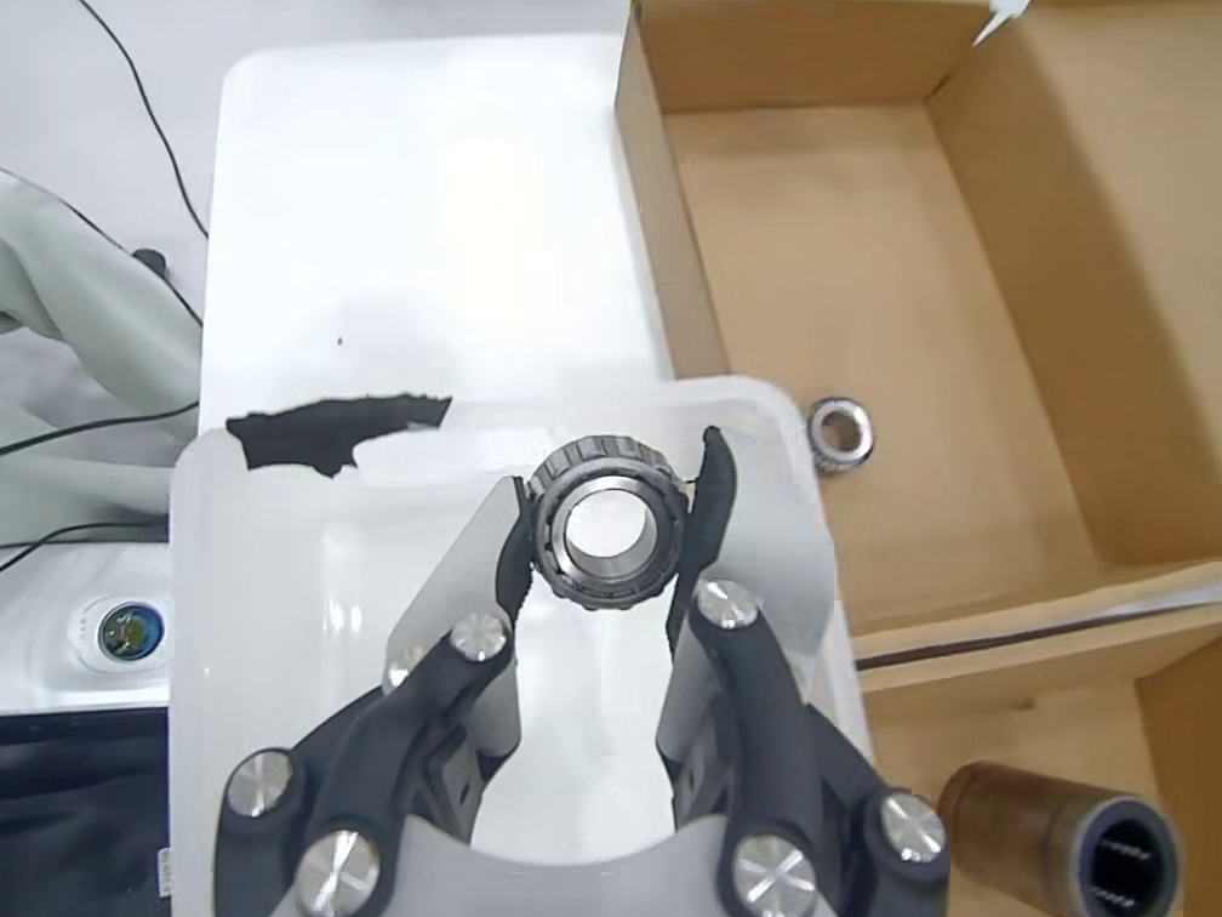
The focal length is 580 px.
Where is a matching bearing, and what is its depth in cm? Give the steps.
Position in the image: (841, 429)
Edge pixels: (830, 397), (851, 470)
Size in pixels = sqrt((851 - 830)**2 + (470 - 397)**2) = 76 px
Real size ~ 3.6 cm
Distance = focal length * real size / size in pixels = 580 * 3.6 / 76 = 27.5 cm
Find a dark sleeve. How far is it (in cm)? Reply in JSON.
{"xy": [1052, 846], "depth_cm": 18.5}
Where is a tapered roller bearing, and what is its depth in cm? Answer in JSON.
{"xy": [610, 590], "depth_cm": 12.6}
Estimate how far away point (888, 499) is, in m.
0.28
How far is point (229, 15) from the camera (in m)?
1.07
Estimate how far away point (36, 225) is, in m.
0.45
